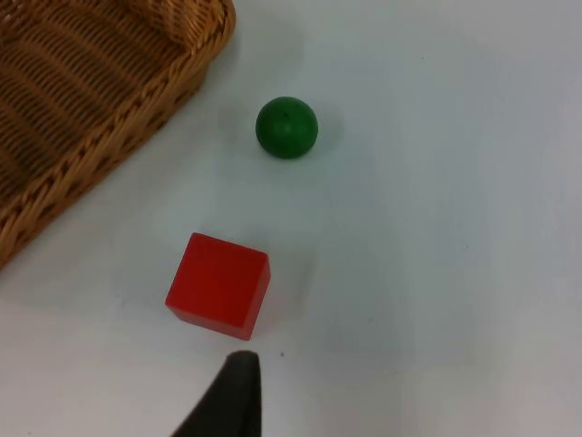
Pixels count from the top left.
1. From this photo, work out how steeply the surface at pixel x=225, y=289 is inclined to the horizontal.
1°
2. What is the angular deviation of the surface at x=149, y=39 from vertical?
88°
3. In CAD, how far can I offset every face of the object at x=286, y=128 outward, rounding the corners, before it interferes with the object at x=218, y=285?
8.4 cm
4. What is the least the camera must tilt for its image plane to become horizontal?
23°
